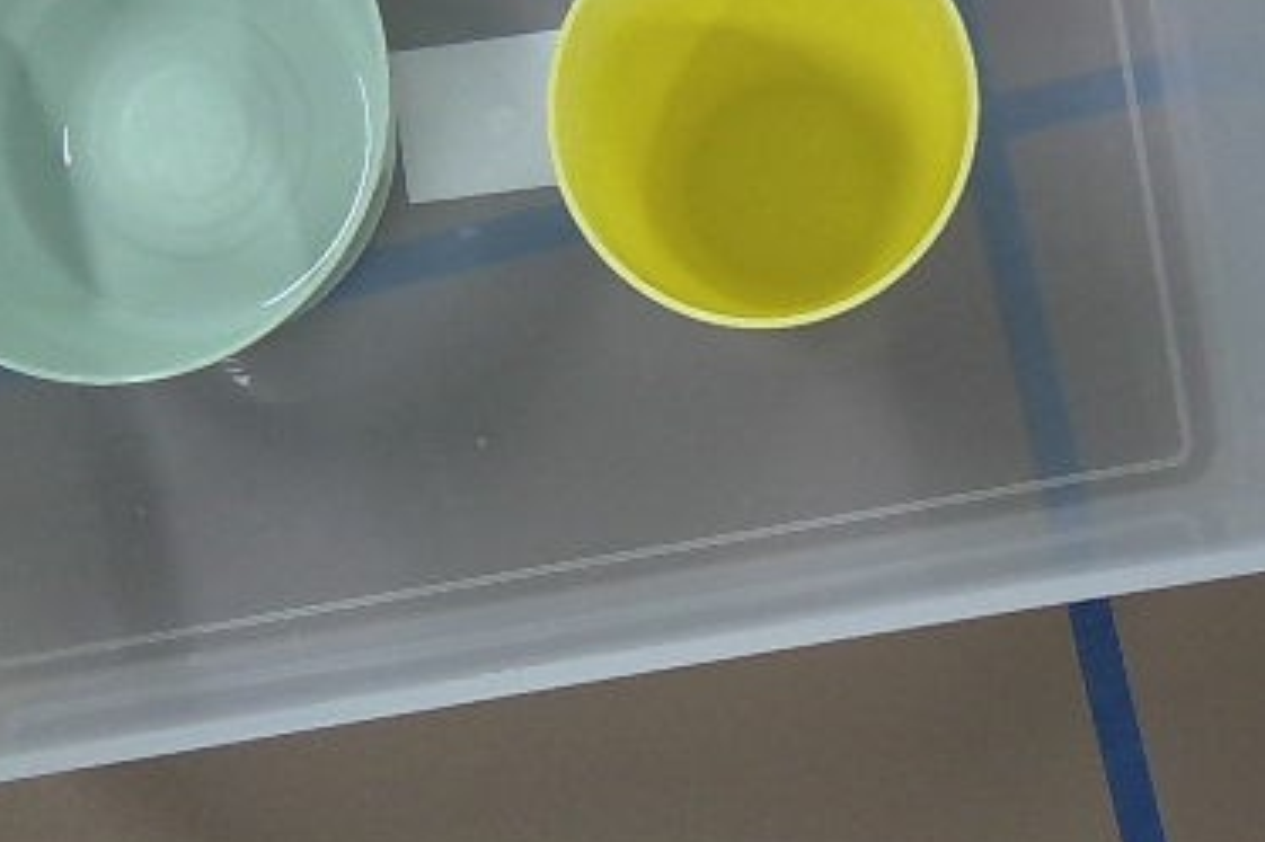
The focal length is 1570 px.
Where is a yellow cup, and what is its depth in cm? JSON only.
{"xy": [766, 79], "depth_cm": 35.1}
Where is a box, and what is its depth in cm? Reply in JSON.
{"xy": [495, 478], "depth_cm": 36.6}
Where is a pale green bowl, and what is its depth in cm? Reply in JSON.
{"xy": [103, 89], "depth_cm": 36.3}
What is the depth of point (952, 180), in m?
0.283
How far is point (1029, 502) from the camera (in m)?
0.361
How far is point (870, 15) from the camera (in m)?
0.312
